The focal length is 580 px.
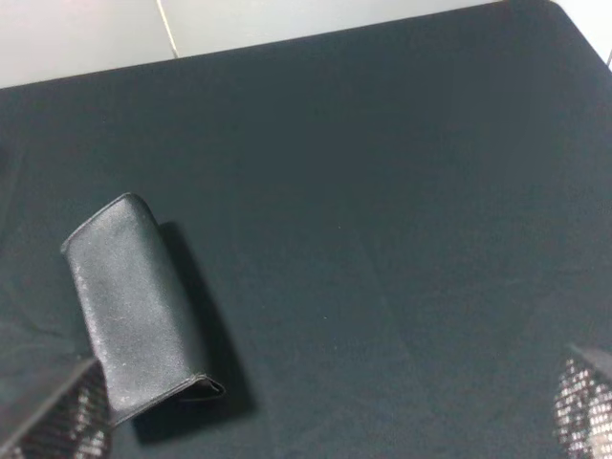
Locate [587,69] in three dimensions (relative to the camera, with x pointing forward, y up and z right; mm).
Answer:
(556, 154, 264)

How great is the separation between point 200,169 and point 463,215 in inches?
8.98

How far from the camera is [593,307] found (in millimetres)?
393

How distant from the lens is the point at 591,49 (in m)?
0.58

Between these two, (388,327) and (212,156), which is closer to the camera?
(388,327)

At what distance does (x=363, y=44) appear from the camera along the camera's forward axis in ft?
2.02

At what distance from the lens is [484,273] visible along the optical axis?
0.42m

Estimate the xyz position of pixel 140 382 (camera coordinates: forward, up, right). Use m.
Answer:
(0.354, -0.091, -0.101)

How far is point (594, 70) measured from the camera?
21.85 inches

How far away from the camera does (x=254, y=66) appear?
0.61 metres

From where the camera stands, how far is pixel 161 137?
1.797 feet

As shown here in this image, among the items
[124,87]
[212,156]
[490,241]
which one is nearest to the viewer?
[490,241]

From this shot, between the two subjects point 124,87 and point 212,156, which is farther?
point 124,87

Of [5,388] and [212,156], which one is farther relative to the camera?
[212,156]

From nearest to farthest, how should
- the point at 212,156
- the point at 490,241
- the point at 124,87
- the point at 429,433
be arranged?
the point at 429,433 → the point at 490,241 → the point at 212,156 → the point at 124,87

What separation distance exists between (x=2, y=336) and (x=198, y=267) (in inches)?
5.66

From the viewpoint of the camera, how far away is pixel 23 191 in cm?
51.5

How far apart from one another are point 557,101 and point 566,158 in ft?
0.24

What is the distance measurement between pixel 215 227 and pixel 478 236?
0.20 metres

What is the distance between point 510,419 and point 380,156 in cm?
24.3

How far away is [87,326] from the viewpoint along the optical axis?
15.53 inches

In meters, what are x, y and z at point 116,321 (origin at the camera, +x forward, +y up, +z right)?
(0.384, -0.059, -0.126)

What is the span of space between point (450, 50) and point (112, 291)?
40.8cm
